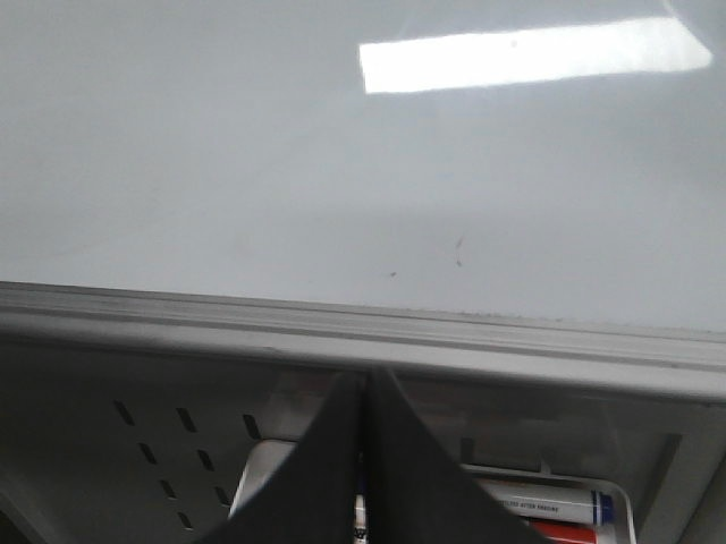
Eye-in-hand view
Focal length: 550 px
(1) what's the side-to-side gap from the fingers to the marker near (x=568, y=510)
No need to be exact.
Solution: Right by 9 cm
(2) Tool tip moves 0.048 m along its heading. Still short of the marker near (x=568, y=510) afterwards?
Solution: Yes
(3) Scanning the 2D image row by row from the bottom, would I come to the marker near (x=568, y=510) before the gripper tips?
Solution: Yes
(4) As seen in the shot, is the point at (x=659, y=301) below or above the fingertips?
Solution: Above
